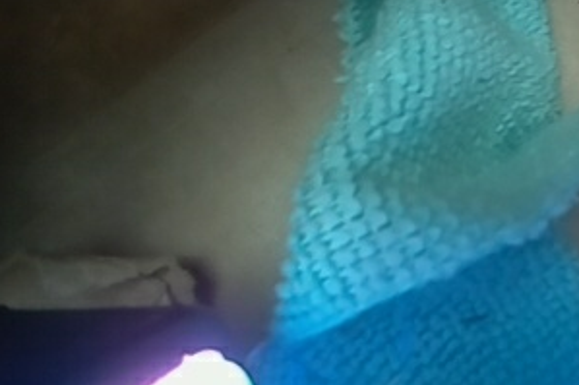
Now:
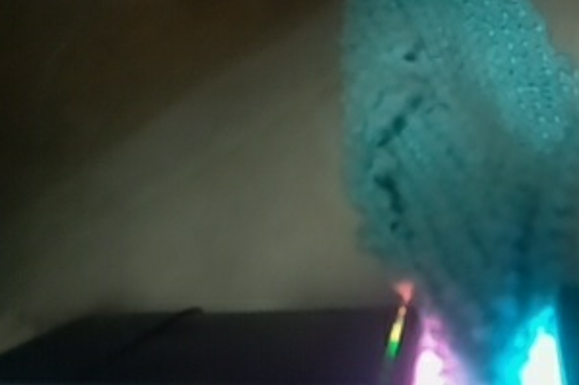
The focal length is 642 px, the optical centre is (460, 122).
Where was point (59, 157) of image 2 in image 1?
[59, 115]
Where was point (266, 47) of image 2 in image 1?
[236, 10]
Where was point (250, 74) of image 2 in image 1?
[223, 34]
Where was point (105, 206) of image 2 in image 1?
[102, 157]
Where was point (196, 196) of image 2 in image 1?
[182, 145]
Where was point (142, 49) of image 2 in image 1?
[127, 14]
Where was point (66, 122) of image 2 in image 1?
[65, 83]
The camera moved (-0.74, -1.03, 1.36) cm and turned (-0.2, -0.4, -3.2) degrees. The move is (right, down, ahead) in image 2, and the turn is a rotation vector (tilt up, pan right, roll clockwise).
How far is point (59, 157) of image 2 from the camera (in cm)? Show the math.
Match in image 1: (59, 115)
Lens distortion: too large to triangulate
Depth by eye: about 9.1 cm
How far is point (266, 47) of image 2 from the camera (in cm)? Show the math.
Match in image 1: (236, 10)
Lens distortion: small
Without the rotation = (236, 10) rotated by (0.2, 0.4, 3.2) degrees = (248, -4)
Shift in y = -4 - 47 = -51 px
Pixels from centre = -4 - 122 = -126 px
Depth = (focal length * move down - pixels from centre * move ahead) / shift = (642 * (-1.03) - (-126) * 1.36) / (-51) = (-661.26 - (-171.36)) / (-51) = -489.9 / (-51) = 9.6 cm
